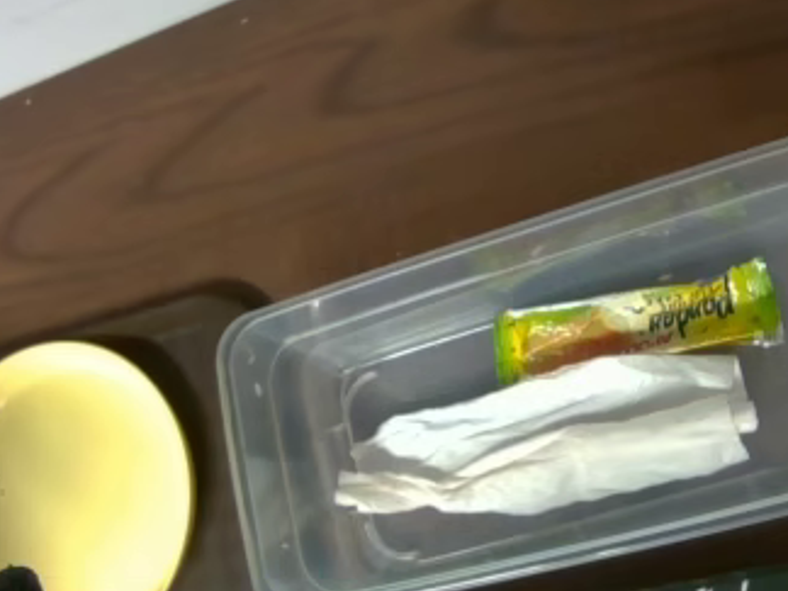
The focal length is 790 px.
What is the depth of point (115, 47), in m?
0.518
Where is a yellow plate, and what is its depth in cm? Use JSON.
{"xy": [59, 473], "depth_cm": 47.2}
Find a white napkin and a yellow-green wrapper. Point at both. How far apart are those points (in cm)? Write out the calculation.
White napkin: at (626, 424), depth ≈ 35.8 cm
Yellow-green wrapper: at (718, 310), depth ≈ 36.4 cm
Difference across the image ≈ 6.8 cm
Depth difference = 36.4 - 35.8 = 0.6 cm
Distance = √(difference across the image² + depth difference²) = √(6.8² + 0.6²) = 6.8 cm
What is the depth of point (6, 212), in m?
0.521
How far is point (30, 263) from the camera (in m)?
0.508
